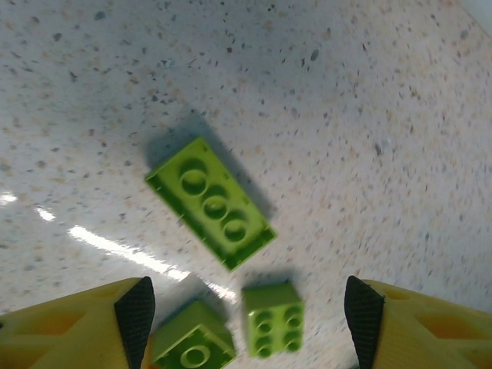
How do I reposition the tool tip sideways and up or down so it's aimed at the green lego @ 195,340?
Answer: That's 3 cm to the left and 7 cm down.
In the wrist-mounted camera's picture, how far above or below the tool's aim does the green brick @ 194,182 appear?
Answer: Roughly 1 cm up.
From the jaws, how far left or right is the green brick @ 194,182?
Answer: 3 cm to the left, more or less.
How much more forward travel do the fingers need to be level with the green brick @ 194,182?
Answer: Around 6 cm to go.
